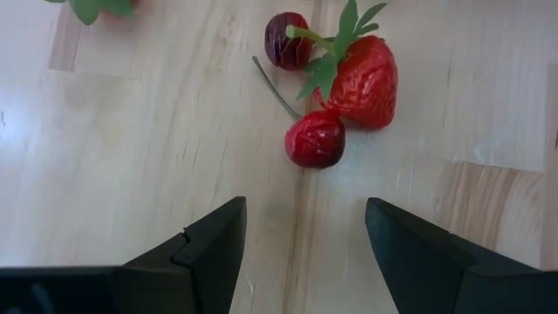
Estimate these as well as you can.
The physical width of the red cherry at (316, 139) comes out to 0.9 inches.
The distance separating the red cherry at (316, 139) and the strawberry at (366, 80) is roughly 1.0 inches.
